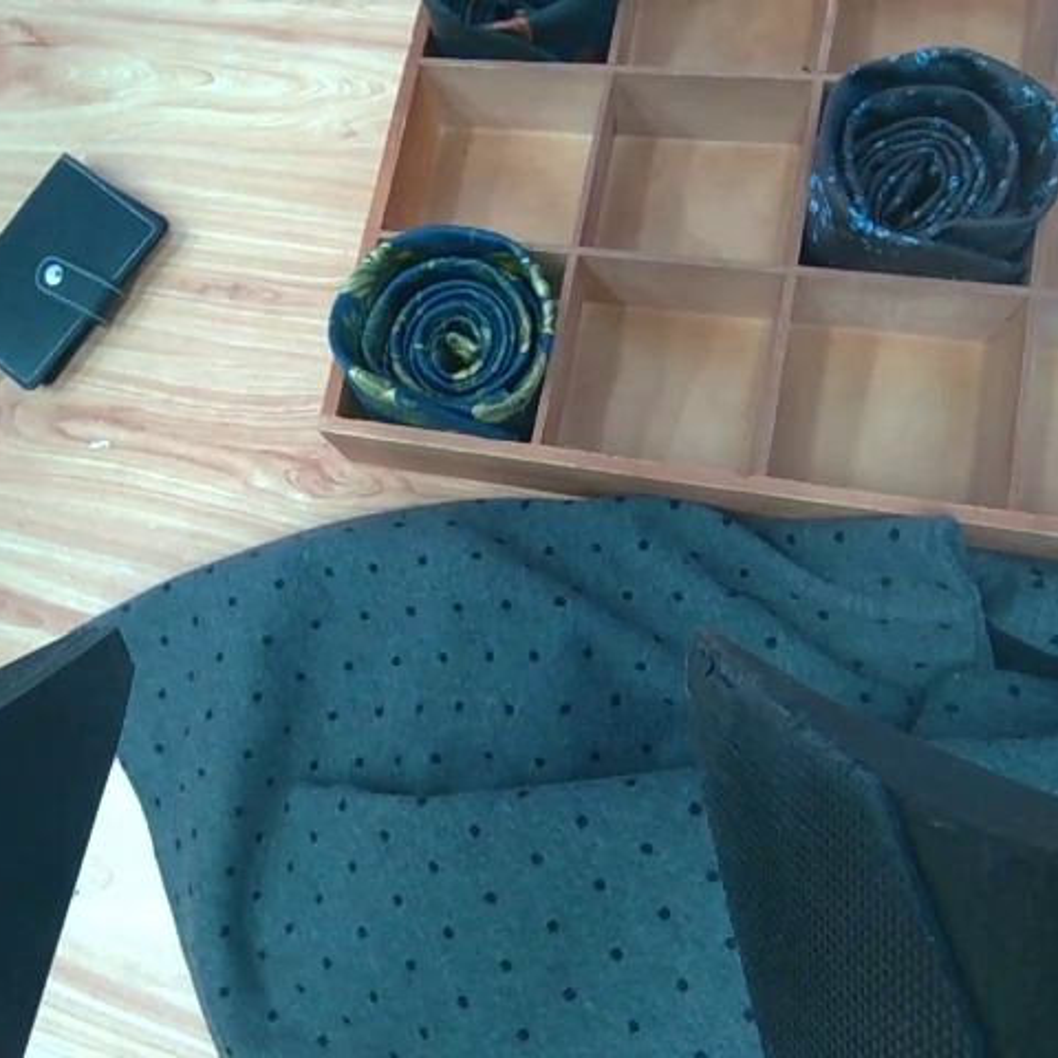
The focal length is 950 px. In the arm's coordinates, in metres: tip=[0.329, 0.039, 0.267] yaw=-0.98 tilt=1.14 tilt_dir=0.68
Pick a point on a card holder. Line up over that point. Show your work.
Card holder: pixel (40, 292)
Where the gripper would land: (529, 728)
Offset right in the image ~ -0.235 m
Offset up in the image ~ 0.212 m
Image right, in the arm's axes = (cos(yaw), sin(yaw)) = (cos(-0.98), sin(-0.98)) = (0.557, -0.830)
Image up, in the arm's axes = (-sin(yaw), cos(yaw)) = (0.830, 0.557)
Move = offset right * image right + offset up * image up = -0.235 * (0.557, -0.830) + 0.212 * (0.830, 0.557) = (0.045, 0.313) m
Goal = tip + move = (0.329, 0.039) + (0.045, 0.313) = (0.374, 0.352) m
Length of the move = sqrt(0.045**2 + 0.313**2) = 0.316 m
Lined up to begin with (within 0.02 m)? 0.316 >= 0.02, so no
